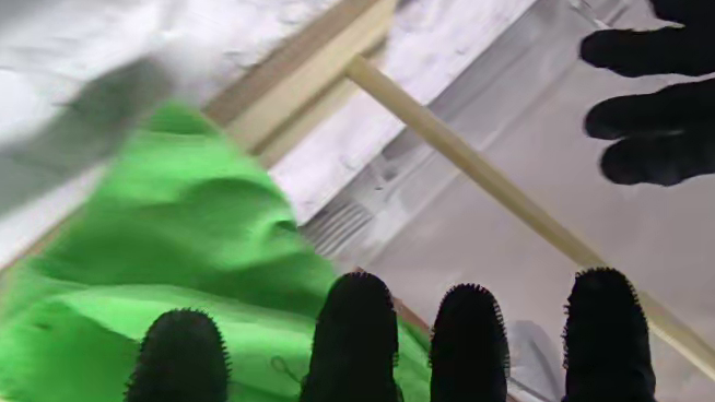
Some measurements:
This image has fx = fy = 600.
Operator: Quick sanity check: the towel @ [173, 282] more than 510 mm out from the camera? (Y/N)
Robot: N
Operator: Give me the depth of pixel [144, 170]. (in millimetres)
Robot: 216 mm
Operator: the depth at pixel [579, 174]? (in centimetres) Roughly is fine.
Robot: 68 cm
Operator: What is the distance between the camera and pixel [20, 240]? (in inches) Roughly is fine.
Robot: 10 in
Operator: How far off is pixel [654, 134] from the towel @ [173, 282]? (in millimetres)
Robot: 195 mm
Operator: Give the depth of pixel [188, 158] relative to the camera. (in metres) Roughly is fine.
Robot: 0.22 m
